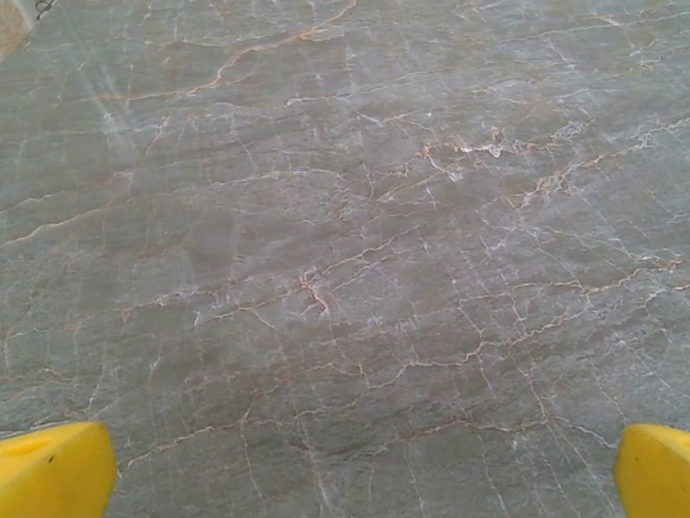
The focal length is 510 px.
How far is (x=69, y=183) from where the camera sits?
245 millimetres

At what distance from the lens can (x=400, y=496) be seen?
5.80 inches

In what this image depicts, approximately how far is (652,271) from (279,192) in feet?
0.51

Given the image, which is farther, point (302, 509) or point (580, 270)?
point (580, 270)

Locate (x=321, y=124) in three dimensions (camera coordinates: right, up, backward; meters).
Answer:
(-0.011, 0.068, -0.255)

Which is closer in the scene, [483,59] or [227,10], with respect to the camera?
[483,59]

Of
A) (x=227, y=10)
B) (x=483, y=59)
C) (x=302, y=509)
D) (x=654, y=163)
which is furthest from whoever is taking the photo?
(x=227, y=10)

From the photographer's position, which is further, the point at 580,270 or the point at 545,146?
the point at 545,146

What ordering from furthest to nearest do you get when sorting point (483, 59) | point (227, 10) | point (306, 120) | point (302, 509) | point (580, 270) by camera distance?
point (227, 10) > point (483, 59) > point (306, 120) > point (580, 270) > point (302, 509)

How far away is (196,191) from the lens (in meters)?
0.23

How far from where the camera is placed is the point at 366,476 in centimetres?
15.2

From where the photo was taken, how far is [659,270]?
186 mm

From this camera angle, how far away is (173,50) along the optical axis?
1.025ft

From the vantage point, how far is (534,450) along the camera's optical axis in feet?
0.50

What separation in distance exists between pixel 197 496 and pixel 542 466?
10.5cm

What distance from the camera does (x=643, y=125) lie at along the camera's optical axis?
0.768 ft

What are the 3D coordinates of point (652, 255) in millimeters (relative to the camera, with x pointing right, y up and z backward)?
(119, 1, -190)

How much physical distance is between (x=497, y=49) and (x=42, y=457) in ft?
0.94

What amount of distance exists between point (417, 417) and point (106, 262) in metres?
0.14

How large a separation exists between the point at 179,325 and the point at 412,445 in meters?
0.10

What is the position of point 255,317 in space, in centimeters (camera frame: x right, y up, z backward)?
(-3.3, -2.2, -18.9)

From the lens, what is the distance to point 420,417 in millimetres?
161

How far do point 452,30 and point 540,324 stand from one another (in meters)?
0.20
